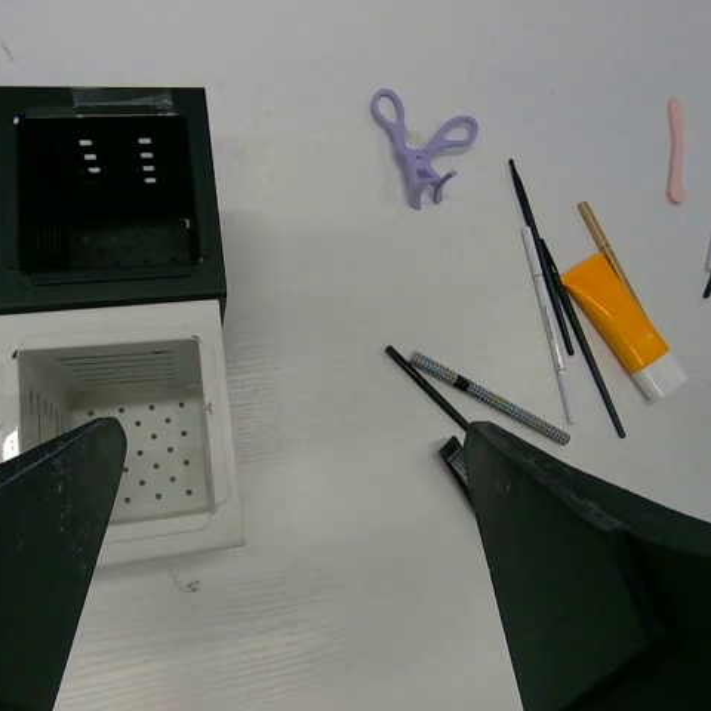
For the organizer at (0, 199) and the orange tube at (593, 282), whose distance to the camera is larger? orange tube
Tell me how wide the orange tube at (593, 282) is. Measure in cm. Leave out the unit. 3.4
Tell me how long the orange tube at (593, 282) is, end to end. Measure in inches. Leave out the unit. 4.5
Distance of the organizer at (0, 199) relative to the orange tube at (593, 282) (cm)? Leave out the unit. 39.3
